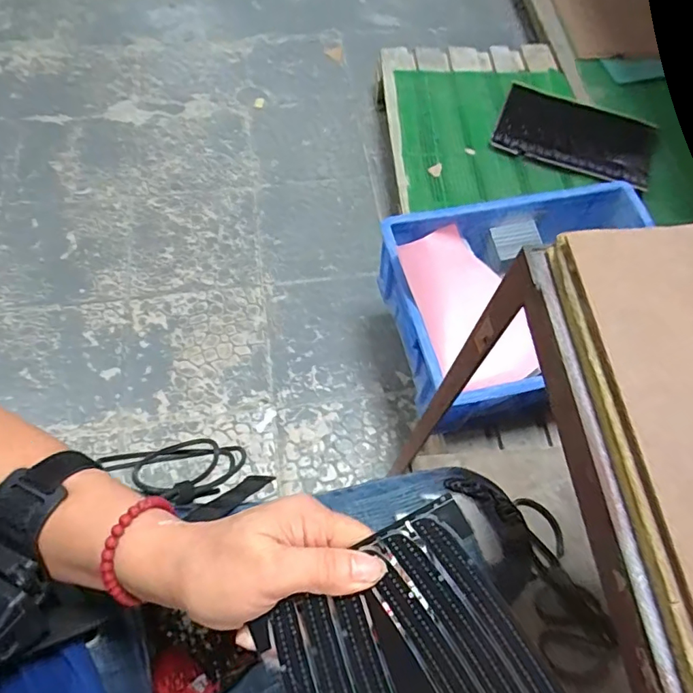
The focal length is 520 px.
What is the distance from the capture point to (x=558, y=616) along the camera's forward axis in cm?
67.5

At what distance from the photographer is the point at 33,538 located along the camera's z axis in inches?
10.86

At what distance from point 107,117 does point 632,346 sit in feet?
5.322

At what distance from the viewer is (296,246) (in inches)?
48.59

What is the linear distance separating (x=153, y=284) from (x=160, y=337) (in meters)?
0.146

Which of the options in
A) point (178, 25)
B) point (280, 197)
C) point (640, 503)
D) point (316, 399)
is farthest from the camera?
point (178, 25)

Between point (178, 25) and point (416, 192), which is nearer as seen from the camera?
point (416, 192)

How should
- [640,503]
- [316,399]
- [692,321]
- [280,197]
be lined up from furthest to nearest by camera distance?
[280,197] > [316,399] > [692,321] > [640,503]

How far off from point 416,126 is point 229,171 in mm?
501

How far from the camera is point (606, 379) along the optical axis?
253 mm

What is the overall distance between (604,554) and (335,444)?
0.792 metres

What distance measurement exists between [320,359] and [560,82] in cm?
92.4

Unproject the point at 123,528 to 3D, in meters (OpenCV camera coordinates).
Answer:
(-0.115, 0.094, 0.268)

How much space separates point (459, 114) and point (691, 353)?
1.131 metres

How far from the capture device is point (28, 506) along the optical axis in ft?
0.905

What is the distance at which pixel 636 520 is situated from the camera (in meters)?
0.234

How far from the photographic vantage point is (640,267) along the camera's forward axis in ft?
0.881

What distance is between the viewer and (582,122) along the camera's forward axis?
1230 millimetres

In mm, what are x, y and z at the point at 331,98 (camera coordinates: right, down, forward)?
(-44, -718, 1499)

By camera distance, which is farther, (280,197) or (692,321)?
(280,197)

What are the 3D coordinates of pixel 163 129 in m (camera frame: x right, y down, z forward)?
(-0.503, -0.598, 1.424)

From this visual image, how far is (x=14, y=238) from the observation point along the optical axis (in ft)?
4.094
